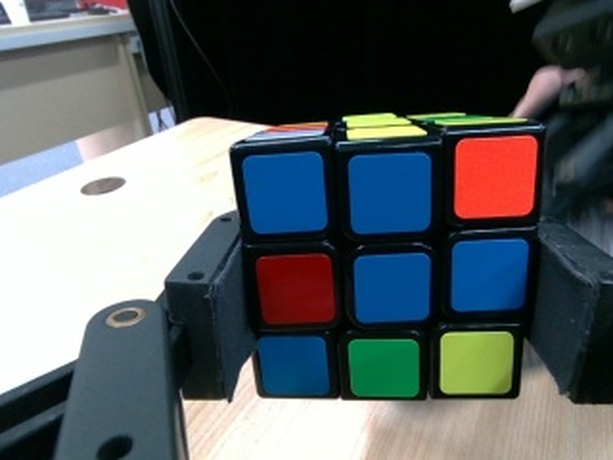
the puzzle cube at x=389, y=288 depth value (m): 0.085
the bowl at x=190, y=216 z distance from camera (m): not in this picture
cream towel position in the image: no cream towel in view
distance from camera to point x=217, y=48 (m): 1.426
